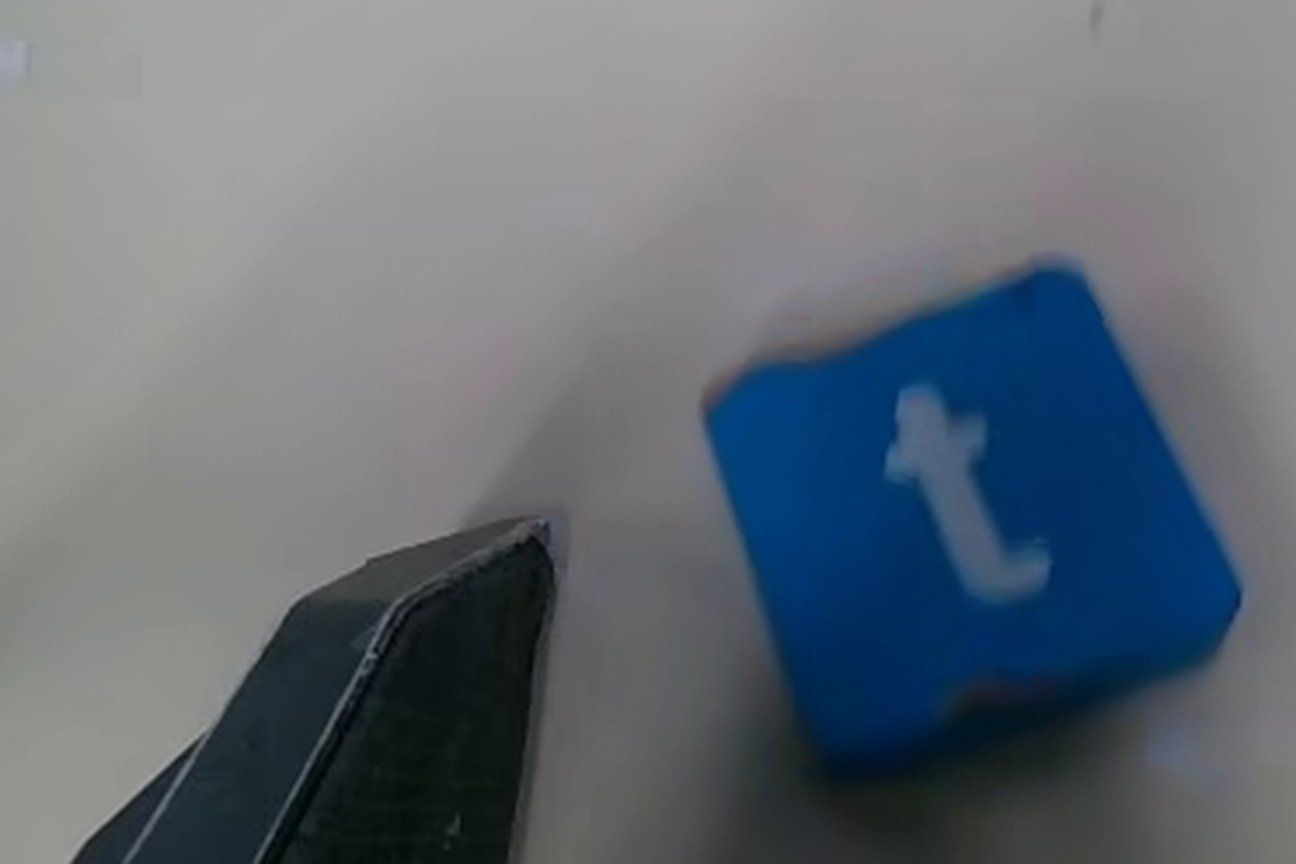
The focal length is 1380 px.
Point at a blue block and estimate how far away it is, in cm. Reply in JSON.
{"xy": [973, 517], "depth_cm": 9.4}
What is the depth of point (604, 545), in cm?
10.7
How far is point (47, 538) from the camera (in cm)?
11.2
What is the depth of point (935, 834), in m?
0.10
